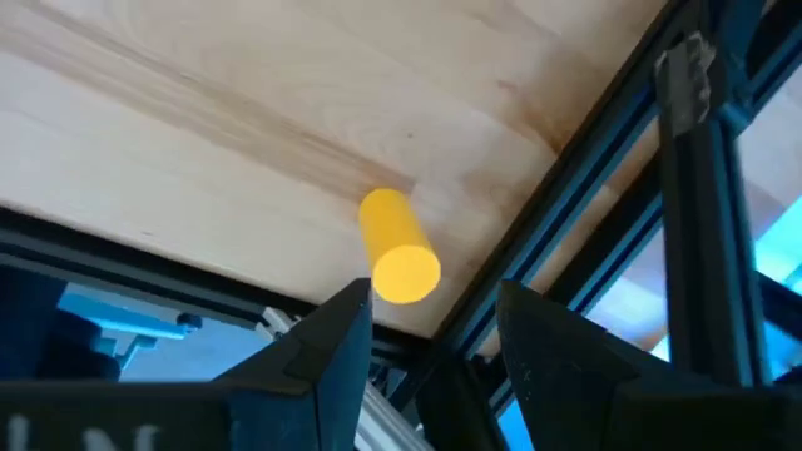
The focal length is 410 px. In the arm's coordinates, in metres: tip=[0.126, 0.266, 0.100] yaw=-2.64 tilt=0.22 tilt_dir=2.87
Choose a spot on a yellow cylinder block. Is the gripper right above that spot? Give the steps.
Yellow cylinder block: pixel (397, 246)
Where the gripper would land: (383, 151)
Gap right in the picture ≈ -0.002 m
Gap up in the picture ≈ -0.021 m
Picture right, in the arm's axes = (cos(yaw), sin(yaw)) = (cos(-2.64), sin(-2.64)) = (-0.877, -0.481)
Picture up, in the arm's axes = (-sin(yaw), cos(yaw)) = (0.481, -0.877)
Move = gap right × picture right + gap up × picture up = -0.002 × (-0.877, -0.481) + (-0.021) × (0.481, -0.877) = (-0.008, 0.019) m
Goal = tip + move = (0.126, 0.266) + (-0.008, 0.019) = (0.118, 0.285) m
Length of the move = √((-0.008)² + 0.019²) = 0.021 m
Lined up (within 0.02 m)? 0.021 ≥ 0.02, so no
